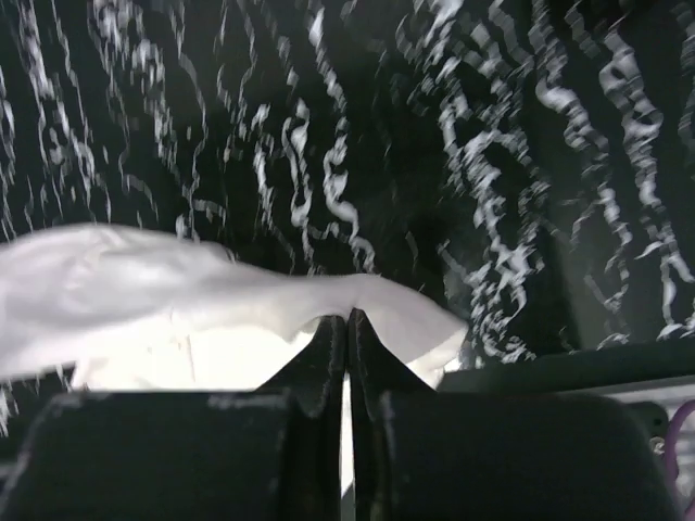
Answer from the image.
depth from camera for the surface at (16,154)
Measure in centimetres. I'd say 48.2cm.
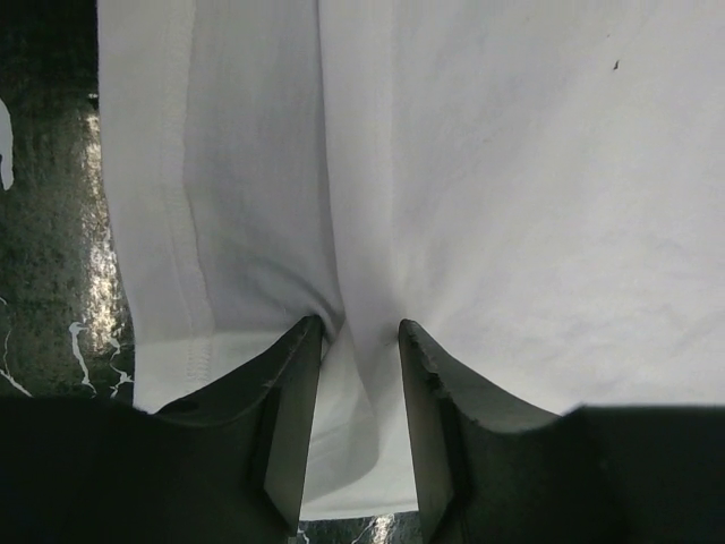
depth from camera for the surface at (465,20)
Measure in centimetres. I'd say 13.0cm.
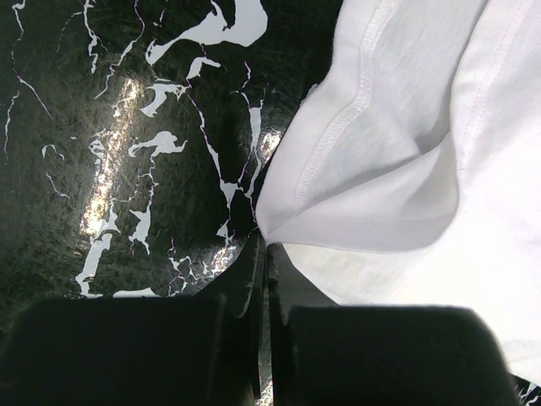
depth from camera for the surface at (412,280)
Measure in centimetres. I'd say 18.1cm.
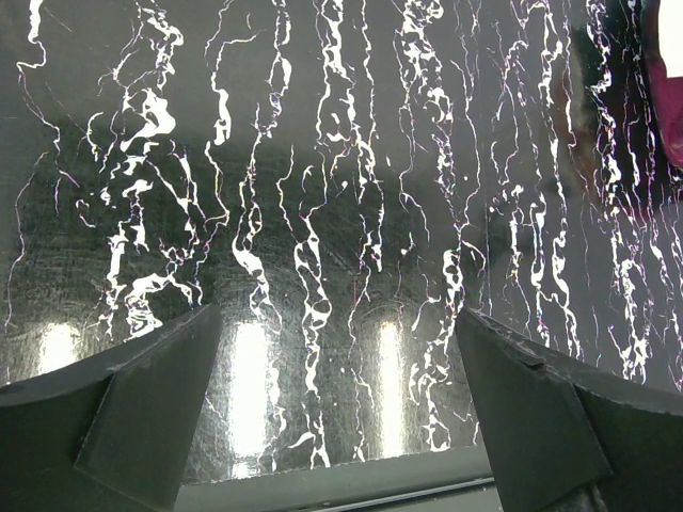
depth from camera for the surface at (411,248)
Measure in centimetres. I'd say 42.7cm.
